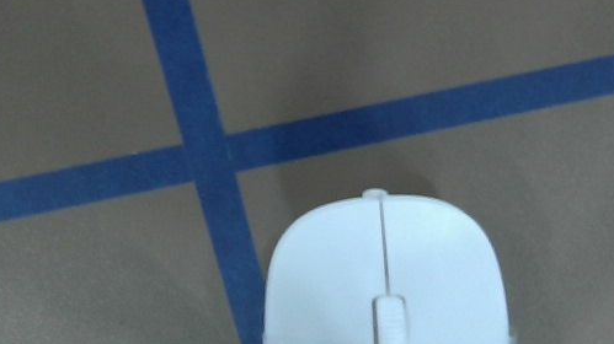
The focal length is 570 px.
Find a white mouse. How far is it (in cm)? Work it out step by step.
Pixel: (380, 288)
Endpoints: (267, 288), (502, 288)
Size in pixels = 502 − 267 = 235 px
True size ≈ 5.0 cm
Depth = focal length × true size ÷ size in pixels = 570 × 5.0 ÷ 235 = 12.1 cm
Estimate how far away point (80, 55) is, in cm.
13.2
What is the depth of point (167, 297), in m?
0.15
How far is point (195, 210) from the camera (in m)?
0.14
